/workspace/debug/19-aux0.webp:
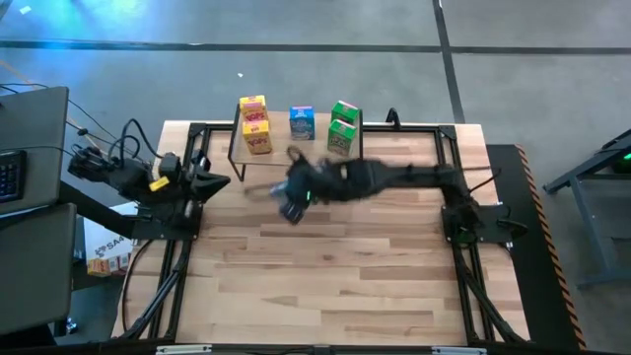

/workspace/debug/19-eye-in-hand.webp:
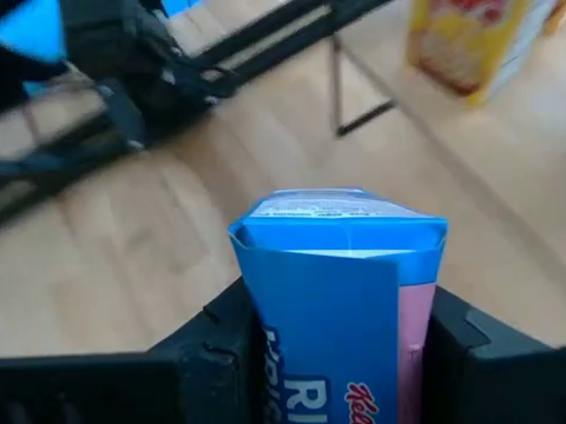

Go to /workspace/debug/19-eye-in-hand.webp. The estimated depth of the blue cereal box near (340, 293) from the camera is 6.6 cm.
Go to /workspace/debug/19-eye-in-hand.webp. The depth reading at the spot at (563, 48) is 28.5 cm.
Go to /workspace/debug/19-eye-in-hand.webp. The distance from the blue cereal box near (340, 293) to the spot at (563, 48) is 33.2 cm.
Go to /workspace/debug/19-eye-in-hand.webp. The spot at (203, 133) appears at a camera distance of 49.3 cm.
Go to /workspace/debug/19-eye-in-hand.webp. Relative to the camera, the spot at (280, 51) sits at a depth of 51.8 cm.
